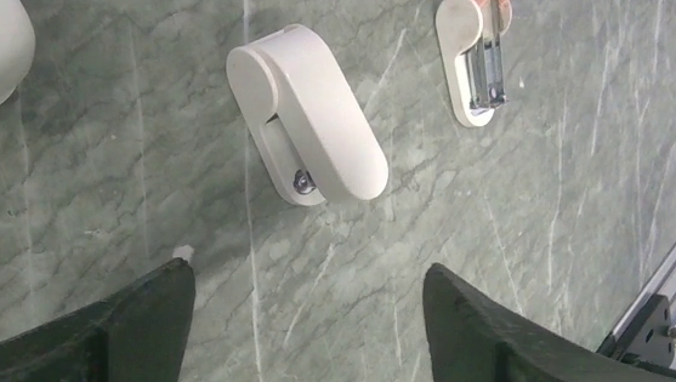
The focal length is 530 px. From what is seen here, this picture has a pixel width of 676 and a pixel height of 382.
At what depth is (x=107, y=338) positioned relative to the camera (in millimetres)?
90

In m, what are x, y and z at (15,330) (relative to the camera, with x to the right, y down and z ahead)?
(-0.094, 0.041, 0.148)

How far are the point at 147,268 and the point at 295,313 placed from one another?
6.5 centimetres

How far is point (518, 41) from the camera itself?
308 millimetres

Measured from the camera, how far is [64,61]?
0.512ft

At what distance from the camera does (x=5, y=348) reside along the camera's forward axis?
0.271ft

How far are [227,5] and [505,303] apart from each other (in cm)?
22.5

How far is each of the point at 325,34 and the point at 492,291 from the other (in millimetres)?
173

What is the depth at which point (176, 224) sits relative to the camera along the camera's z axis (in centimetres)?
17.9

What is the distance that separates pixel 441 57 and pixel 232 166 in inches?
5.10

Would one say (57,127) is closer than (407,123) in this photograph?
Yes

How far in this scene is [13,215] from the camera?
5.83 inches

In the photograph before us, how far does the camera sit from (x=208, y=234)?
0.186m

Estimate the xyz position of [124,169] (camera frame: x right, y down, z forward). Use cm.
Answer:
(-6.9, -0.7, 16.8)

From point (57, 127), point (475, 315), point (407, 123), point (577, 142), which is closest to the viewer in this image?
point (475, 315)

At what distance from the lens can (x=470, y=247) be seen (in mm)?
284

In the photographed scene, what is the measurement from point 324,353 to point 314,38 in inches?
5.07

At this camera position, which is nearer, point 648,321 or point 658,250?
point 648,321

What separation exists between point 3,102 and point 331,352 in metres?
0.154

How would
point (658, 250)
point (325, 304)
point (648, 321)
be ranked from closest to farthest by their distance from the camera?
point (325, 304) < point (648, 321) < point (658, 250)

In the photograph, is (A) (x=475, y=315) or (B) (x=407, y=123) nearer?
(A) (x=475, y=315)

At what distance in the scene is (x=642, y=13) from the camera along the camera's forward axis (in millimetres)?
416

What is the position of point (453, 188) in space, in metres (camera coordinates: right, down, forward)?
(0.060, -0.001, 0.274)
